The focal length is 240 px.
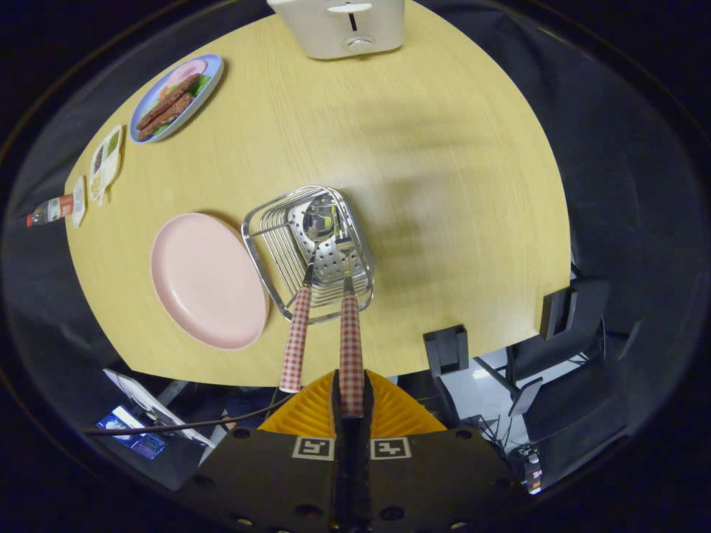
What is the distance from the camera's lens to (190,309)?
0.286 metres

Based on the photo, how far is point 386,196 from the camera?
0.225 meters

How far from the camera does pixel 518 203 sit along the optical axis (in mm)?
208

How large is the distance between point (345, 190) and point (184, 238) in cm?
22.1

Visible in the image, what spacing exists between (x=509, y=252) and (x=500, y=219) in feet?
0.146

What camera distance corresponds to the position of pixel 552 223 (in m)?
0.208

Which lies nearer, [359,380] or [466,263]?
[359,380]

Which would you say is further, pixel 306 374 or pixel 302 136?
pixel 306 374

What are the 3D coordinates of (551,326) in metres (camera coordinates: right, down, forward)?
(0.268, 0.092, 0.233)

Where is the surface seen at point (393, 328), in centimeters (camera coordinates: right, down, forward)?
(4.4, 8.2, 26.6)

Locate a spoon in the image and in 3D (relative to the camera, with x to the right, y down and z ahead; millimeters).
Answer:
(322,217), at (-33, -56, 230)

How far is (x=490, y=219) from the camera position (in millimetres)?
218

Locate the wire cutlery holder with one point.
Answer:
[265, 240]

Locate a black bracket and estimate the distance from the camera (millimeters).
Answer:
(446, 348), 257 millimeters

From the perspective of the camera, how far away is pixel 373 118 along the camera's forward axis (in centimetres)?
20.3

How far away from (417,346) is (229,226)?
10.73 inches

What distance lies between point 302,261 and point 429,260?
13.3 cm

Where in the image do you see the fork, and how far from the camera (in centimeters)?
(351,340), 12.8 centimeters

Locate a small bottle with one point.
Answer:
(50,209)

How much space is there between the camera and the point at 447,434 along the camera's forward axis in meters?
0.060

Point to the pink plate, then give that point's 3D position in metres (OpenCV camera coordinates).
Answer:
(206, 281), at (-0.198, 0.022, 0.272)

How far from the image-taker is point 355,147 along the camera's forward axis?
0.215 m

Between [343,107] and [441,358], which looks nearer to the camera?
[343,107]
